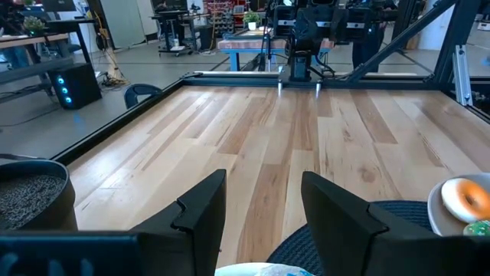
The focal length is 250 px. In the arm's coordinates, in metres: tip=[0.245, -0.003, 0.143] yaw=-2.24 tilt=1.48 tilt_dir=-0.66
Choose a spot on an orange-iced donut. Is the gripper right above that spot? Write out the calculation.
Orange-iced donut: pixel (465, 196)
Where the gripper would land: below the image
Offset right in the image ≈ 0.218 m
Offset up in the image ≈ 0.121 m
Image right, in the arm's axes = (cos(yaw), sin(yaw)) = (cos(-2.24), sin(-2.24)) = (-0.620, -0.784)
Image up, in the arm's axes = (-sin(yaw), cos(yaw)) = (0.784, -0.620)
Move = offset right × image right + offset up × image up = 0.218 × (-0.620, -0.784) + 0.121 × (0.784, -0.620) = (-0.040, -0.246) m
Target = tip + move = (0.245, -0.003) + (-0.040, -0.246) = (0.205, -0.249) m
Distance to move = √((-0.040)² + (-0.246)²) = 0.249 m
Lined up (within 0.02 m)? 0.249 ≥ 0.02, so no
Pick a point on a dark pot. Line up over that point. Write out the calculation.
Dark pot: pixel (55, 210)
Where the gripper would land: below the image
Offset right in the image ≈ -0.161 m
Offset up in the image ≈ 0.057 m
Image right, in the arm's axes = (cos(yaw), sin(yaw)) = (cos(-2.24), sin(-2.24)) = (-0.620, -0.784)
Image up, in the arm's axes = (-sin(yaw), cos(yaw)) = (0.784, -0.620)
Move = offset right × image right + offset up × image up = -0.161 × (-0.620, -0.784) + 0.057 × (0.784, -0.620) = (0.145, 0.091) m
Target = tip + move = (0.245, -0.003) + (0.145, 0.091) = (0.390, 0.088) m
Distance to move = √(0.145² + 0.091²) = 0.171 m
Lined up already (within 0.02 m)? 0.171 ≥ 0.02, so no
